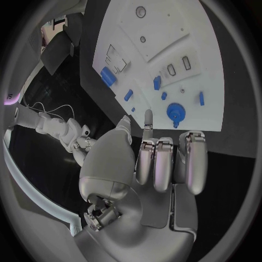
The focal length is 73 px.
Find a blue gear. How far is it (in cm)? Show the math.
Position in the image: (175, 113)
Edge pixels: (171, 103), (180, 121)
Apparent size = sqrt((180 - 171)^2 + (121 - 103)^2) = 20 px
True size ≈ 5.6 cm
Depth = focal length * true size / apparent size = 73 * 5.6 / 20 = 20.4 cm
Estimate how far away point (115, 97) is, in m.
0.32
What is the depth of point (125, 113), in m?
0.40
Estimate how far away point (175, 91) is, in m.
0.17
